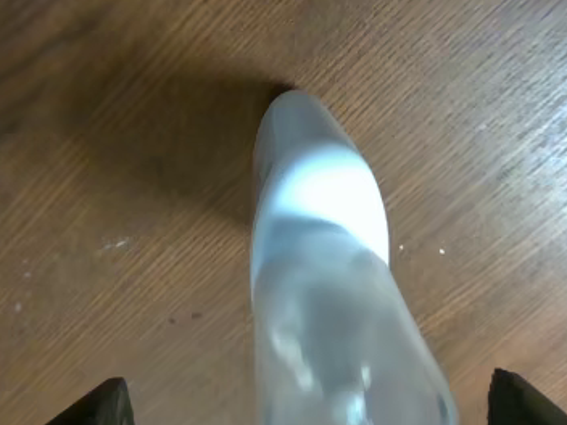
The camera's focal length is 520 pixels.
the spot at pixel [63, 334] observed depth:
23.2 cm
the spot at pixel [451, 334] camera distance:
23.9 cm
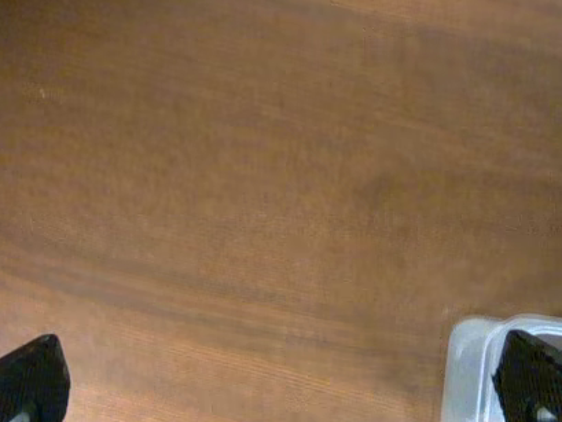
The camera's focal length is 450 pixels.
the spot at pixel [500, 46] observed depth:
35.1 cm
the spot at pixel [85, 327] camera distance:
32.7 cm
